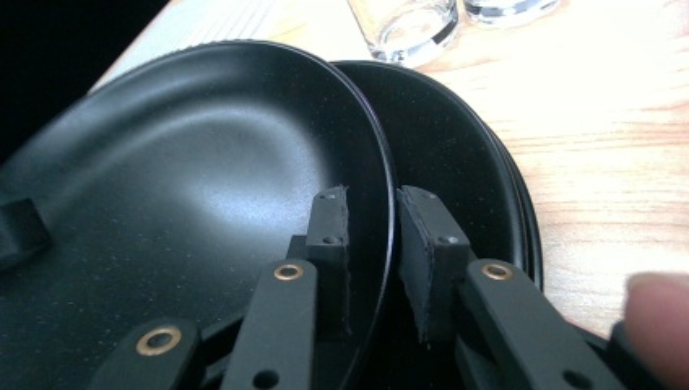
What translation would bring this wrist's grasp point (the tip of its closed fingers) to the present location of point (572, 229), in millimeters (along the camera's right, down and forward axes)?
(71, 6, 10)

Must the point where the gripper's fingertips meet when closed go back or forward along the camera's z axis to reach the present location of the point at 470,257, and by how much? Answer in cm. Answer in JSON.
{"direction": "back", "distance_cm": 3.7}

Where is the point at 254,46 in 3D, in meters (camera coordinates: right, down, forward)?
(-0.044, -0.074, 0.175)

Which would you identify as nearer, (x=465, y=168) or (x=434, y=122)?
(x=465, y=168)

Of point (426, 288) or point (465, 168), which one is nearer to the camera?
point (426, 288)

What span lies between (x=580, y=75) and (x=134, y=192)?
230 mm

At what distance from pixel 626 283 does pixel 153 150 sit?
0.720 ft

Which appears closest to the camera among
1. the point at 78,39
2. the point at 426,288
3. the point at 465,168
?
the point at 426,288

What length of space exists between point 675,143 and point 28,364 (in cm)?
26.0

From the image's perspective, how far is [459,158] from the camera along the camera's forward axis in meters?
0.111

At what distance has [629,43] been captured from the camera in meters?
0.156

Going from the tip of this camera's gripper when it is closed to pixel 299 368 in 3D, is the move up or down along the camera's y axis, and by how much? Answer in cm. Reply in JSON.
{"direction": "down", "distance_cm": 1.7}

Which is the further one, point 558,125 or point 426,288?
point 558,125

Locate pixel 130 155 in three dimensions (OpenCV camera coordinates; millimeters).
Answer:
(-120, -22, 198)

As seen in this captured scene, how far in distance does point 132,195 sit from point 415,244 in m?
0.171

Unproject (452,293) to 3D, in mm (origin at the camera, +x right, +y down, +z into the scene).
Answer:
(23, 21, 74)

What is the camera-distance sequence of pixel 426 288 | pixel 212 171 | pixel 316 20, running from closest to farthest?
pixel 426 288, pixel 212 171, pixel 316 20

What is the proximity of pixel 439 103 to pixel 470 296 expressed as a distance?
86mm

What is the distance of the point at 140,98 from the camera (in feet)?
0.641

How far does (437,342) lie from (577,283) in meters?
0.065

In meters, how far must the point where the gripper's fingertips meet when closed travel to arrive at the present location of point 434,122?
0.044

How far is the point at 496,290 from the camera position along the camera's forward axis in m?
0.064

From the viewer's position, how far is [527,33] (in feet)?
0.614

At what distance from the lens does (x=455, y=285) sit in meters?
0.073

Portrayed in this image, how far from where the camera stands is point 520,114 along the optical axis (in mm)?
159

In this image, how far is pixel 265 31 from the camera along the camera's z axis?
342mm

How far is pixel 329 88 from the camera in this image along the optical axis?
154mm
